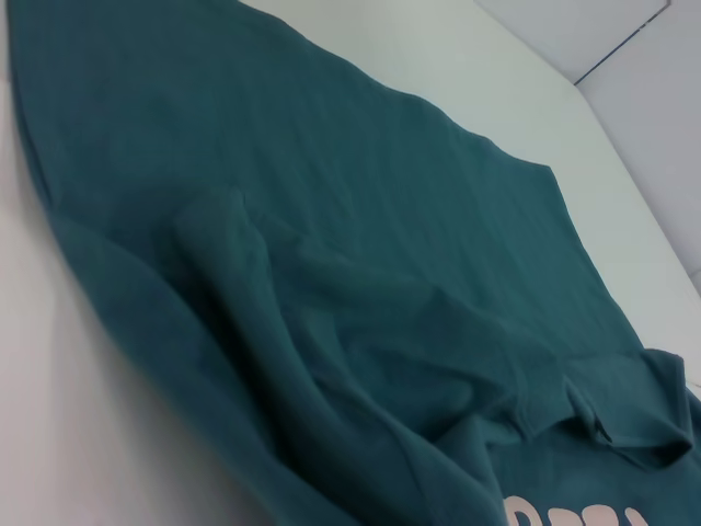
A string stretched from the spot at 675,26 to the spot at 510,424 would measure 835 mm.
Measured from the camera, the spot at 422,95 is 591 mm away.
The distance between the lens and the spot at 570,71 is 1049 mm.
